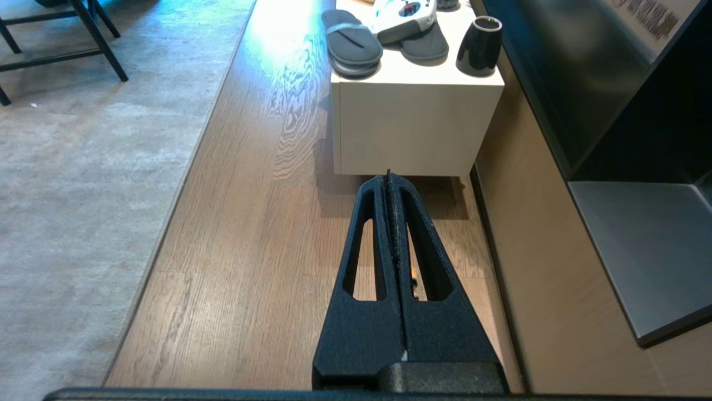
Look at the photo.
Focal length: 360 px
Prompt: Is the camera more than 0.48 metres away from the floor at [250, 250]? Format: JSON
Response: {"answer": true}

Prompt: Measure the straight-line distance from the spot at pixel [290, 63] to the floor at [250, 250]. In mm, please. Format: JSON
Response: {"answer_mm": 909}

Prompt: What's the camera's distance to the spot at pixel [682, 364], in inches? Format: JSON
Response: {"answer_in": 16.4}

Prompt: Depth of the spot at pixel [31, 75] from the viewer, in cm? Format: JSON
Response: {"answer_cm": 142.6}

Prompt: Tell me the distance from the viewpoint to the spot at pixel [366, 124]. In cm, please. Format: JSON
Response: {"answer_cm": 87.0}

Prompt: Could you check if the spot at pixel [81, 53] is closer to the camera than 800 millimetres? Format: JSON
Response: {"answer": false}

